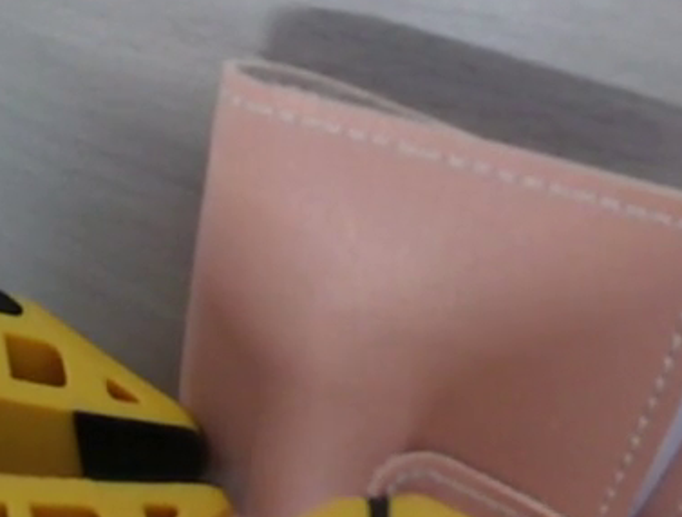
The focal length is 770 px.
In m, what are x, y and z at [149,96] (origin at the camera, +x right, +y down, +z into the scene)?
(-0.031, -0.025, 0.119)

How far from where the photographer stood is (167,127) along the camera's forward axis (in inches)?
4.69

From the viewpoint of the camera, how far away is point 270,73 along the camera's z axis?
0.353 ft

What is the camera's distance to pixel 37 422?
0.105m

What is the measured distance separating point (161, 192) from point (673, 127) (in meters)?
0.080

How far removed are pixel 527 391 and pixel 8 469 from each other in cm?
8.0

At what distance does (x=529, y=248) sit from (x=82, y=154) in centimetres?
8.3

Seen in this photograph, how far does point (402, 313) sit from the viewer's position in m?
0.093

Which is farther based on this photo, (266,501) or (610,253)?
(266,501)

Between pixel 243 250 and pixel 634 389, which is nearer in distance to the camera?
pixel 634 389

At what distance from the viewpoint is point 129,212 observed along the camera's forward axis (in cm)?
12.8

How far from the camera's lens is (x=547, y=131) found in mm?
94

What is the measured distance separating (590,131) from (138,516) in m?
0.078

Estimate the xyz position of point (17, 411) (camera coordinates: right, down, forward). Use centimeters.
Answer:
(-4.8, 2.4, 10.3)

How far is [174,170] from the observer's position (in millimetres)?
121

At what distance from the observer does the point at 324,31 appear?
4.04 inches

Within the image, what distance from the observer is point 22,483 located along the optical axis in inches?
3.55

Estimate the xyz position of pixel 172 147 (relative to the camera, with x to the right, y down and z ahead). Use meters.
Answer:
(-0.027, -0.017, 0.120)

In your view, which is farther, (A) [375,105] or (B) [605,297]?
(A) [375,105]

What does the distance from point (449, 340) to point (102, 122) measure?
2.82 inches

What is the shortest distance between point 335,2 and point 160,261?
0.178 ft
